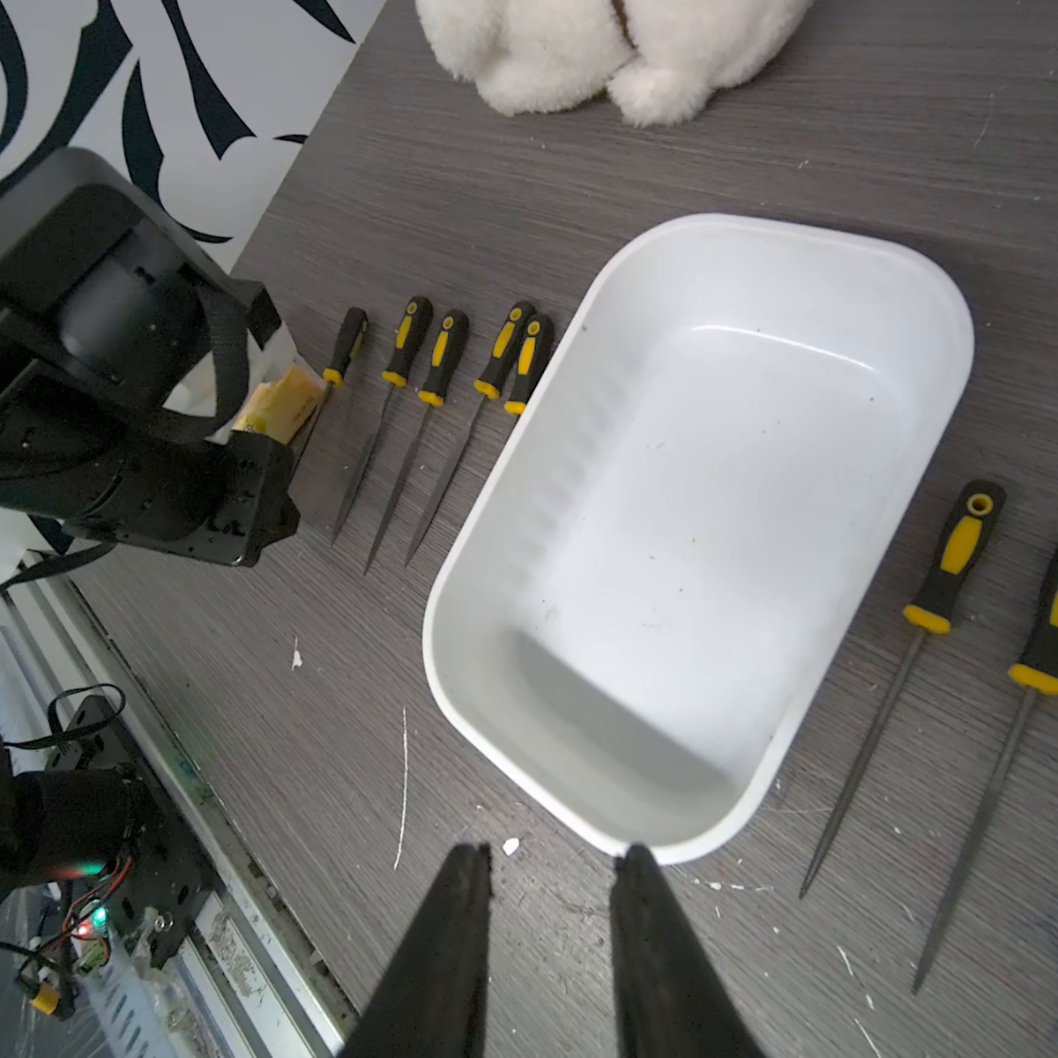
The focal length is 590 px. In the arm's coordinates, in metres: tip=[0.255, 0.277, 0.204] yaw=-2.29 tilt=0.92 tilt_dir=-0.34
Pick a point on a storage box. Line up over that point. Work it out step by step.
Storage box: pixel (705, 514)
Where the gripper would land: (727, 821)
Error right in the image ≈ -0.010 m
Error up in the image ≈ 0.128 m
Image right, in the arm's axes = (cos(yaw), sin(yaw)) = (cos(-2.29), sin(-2.29)) = (-0.659, -0.752)
Image up, in the arm's axes = (-sin(yaw), cos(yaw)) = (0.752, -0.659)
Move = error right × image right + error up × image up = -0.010 × (-0.659, -0.752) + 0.128 × (0.752, -0.659) = (0.103, -0.077) m
Goal = tip + move = (0.255, 0.277) + (0.103, -0.077) = (0.358, 0.200) m
Distance to move = √(0.103² + (-0.077)²) = 0.129 m
Lined up to begin with (within 0.02 m)? 0.129 ≥ 0.02, so no
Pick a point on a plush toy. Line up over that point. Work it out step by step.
Plush toy: pixel (605, 45)
Where the gripper would land: (727, 821)
Error right in the image ≈ -0.032 m
Error up in the image ≈ 0.388 m
Image right, in the arm's axes = (cos(yaw), sin(yaw)) = (cos(-2.29), sin(-2.29)) = (-0.659, -0.752)
Image up, in the arm's axes = (-sin(yaw), cos(yaw)) = (0.752, -0.659)
Move = error right × image right + error up × image up = -0.032 × (-0.659, -0.752) + 0.388 × (0.752, -0.659) = (0.313, -0.232) m
Goal = tip + move = (0.255, 0.277) + (0.313, -0.232) = (0.568, 0.045) m
Distance to move = √(0.313² + (-0.232)²) = 0.390 m
Lined up to begin with (within 0.02 m)? 0.390 ≥ 0.02, so no
